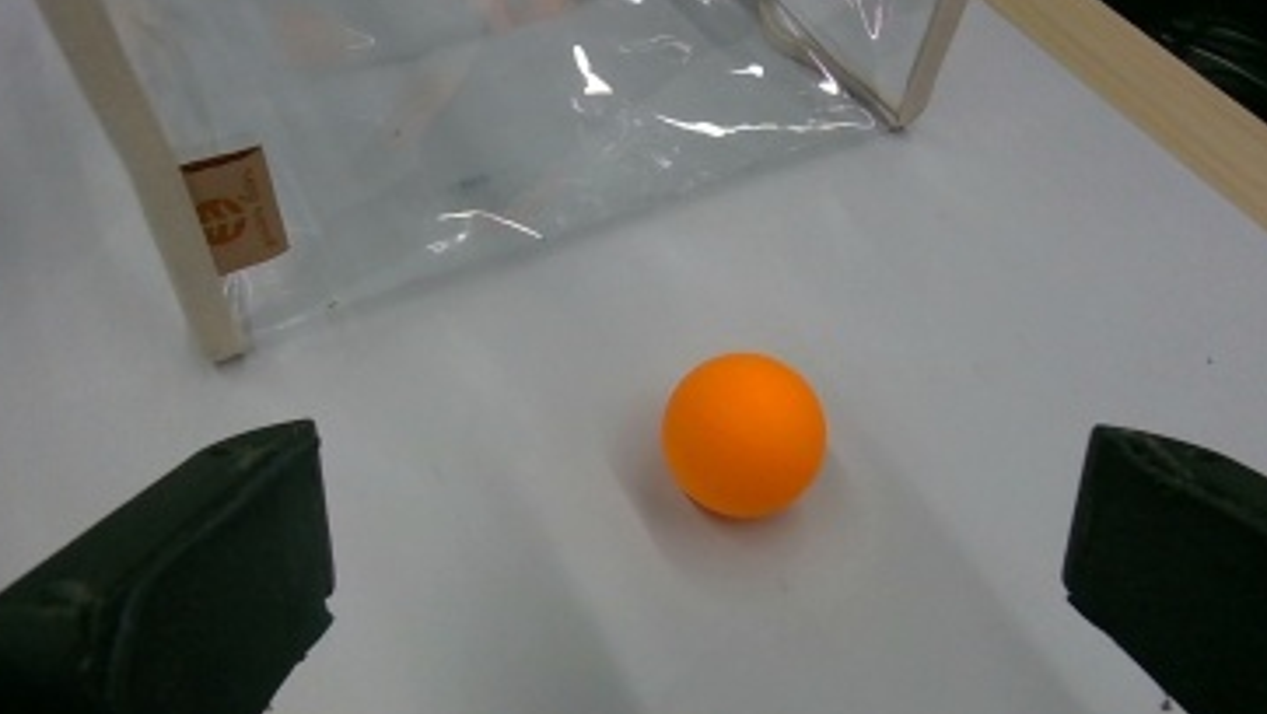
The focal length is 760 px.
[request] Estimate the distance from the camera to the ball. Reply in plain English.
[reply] Approximately 17.0cm.
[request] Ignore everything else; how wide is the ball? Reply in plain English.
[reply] 3.8cm wide.
